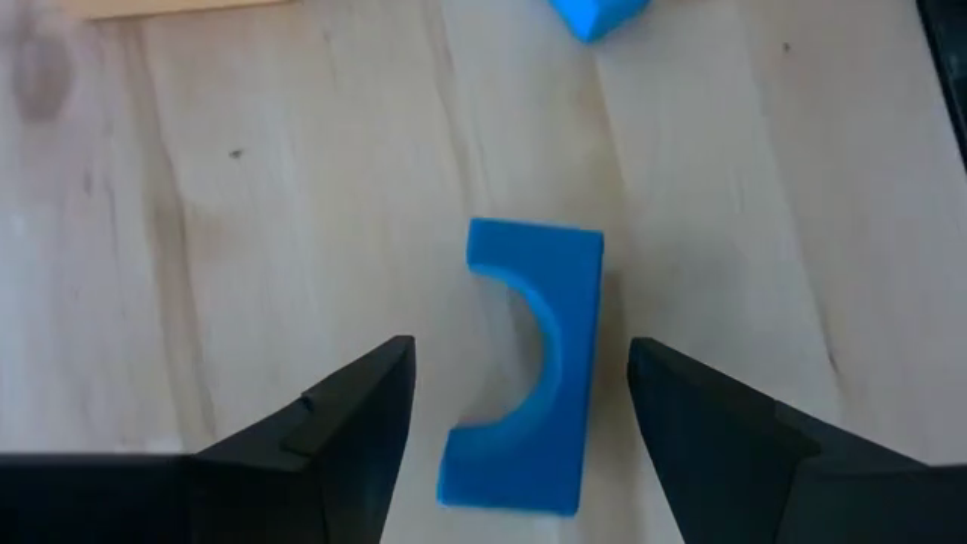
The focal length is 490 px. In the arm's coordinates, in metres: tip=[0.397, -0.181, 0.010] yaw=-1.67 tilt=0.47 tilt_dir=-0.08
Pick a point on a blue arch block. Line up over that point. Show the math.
Blue arch block: pixel (571, 357)
Spot straight below the gripper: (526, 358)
Gap right in the picture ≈ 0.008 m
Gap up in the picture ≈ 0.001 m
Picture right, in the arm's axes = (cos(yaw), sin(yaw)) = (cos(-1.67), sin(-1.67)) = (-0.099, -0.995)
Picture up, in the arm's axes = (-sin(yaw), cos(yaw)) = (0.995, -0.099)
Move = gap right * picture right + gap up * picture up = 0.008 * (-0.099, -0.995) + 0.001 * (0.995, -0.099) = (0.000, -0.008) m
New position = tip + move = (0.397, -0.181) + (0.000, -0.008) = (0.397, -0.189) m
Length of the move = sqrt(0.000^2 + (-0.008)^2) = 0.008 m
Lined up to begin with (within 0.02 m)? 0.008 < 0.02, so yes
